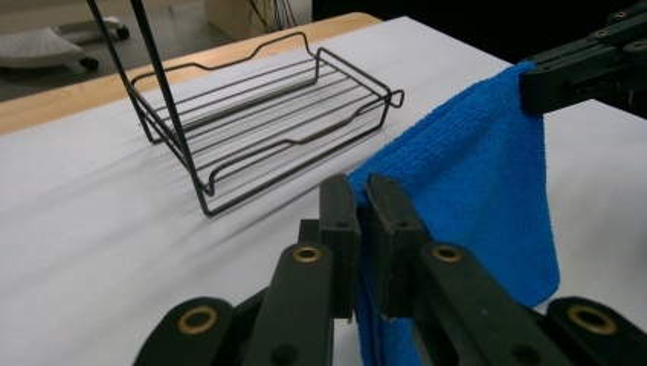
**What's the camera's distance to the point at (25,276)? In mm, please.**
207 mm

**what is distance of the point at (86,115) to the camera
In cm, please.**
32.2 cm

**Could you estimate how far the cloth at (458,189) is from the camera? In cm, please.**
14.9 cm

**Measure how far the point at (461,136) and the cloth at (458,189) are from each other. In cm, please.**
2.4 cm

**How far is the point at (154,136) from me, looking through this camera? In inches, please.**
12.1 in

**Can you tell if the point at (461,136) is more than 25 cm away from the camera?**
no

